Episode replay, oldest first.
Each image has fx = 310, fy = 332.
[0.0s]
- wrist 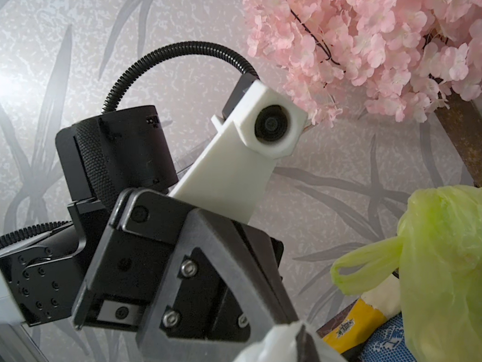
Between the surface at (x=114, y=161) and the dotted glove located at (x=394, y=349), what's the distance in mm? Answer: Around 423mm.
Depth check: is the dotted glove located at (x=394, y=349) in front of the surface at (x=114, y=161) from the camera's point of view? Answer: nope
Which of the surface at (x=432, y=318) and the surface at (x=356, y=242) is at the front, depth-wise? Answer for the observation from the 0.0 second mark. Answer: The surface at (x=432, y=318) is closest.
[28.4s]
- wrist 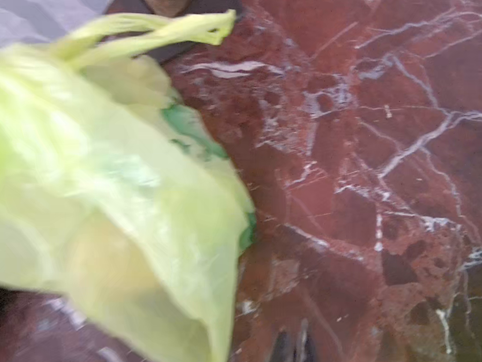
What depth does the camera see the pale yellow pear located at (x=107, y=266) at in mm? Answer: 207mm or so.
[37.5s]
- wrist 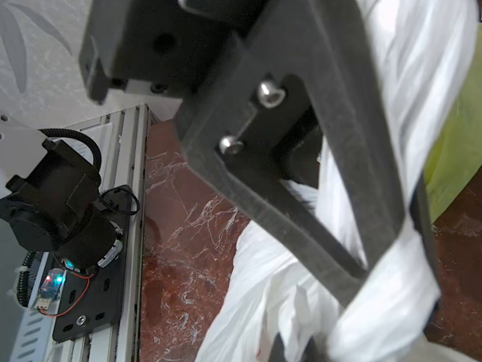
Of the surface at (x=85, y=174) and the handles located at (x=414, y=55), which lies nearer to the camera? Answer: Should be the handles located at (x=414, y=55).
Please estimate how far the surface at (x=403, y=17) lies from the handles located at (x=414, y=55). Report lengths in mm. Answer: Just about 9mm.
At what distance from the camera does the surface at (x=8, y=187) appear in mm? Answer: Somewhere near 317mm.
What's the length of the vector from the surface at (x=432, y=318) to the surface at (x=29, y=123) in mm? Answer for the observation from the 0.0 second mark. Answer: Close to 716mm.
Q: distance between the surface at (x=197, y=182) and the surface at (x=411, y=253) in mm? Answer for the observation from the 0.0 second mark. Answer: Approximately 250mm.
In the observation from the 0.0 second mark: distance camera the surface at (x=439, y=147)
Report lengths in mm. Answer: Estimated at 622mm.
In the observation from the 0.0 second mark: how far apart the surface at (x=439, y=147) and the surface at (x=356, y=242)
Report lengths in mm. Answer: About 270mm apart.
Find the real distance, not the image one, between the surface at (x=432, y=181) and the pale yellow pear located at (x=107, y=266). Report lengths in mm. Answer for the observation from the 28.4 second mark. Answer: Approximately 242mm.
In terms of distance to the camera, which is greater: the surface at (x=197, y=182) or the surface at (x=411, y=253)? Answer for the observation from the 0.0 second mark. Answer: The surface at (x=411, y=253).
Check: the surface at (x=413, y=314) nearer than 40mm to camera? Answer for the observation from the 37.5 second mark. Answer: nope
